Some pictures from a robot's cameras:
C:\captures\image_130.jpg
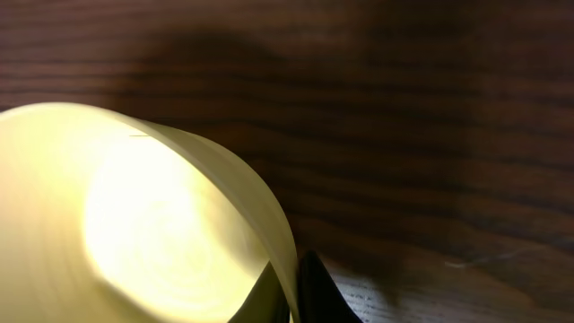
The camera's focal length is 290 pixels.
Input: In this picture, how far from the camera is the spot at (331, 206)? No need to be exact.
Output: I'd estimate 11cm.
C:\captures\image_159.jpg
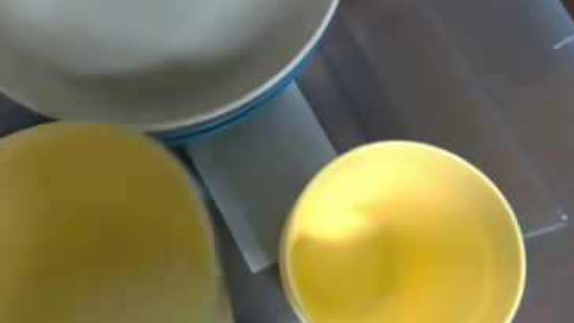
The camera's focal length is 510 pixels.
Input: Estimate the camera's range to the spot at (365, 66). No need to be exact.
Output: Estimated at 30cm.
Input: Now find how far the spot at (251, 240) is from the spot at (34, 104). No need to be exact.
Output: Somewhere around 13cm.
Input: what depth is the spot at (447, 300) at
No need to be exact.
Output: It's roughly 20cm from the lens.
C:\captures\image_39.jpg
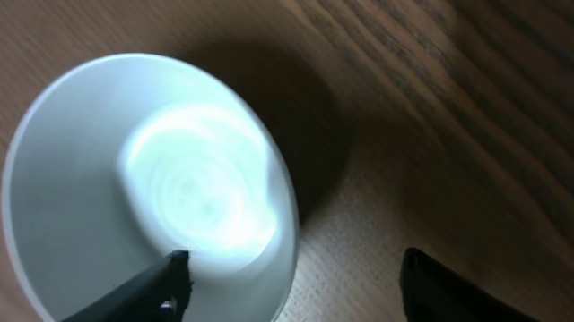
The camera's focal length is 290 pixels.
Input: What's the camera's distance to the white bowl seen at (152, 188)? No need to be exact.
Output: Approximately 15cm.
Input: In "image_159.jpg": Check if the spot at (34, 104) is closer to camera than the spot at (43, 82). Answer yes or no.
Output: yes
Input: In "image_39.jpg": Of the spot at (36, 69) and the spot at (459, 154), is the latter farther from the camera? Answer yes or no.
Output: no
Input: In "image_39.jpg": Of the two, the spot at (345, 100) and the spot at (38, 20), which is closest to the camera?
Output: The closer one is the spot at (345, 100).
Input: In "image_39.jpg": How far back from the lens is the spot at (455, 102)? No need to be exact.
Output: Estimated at 12cm.
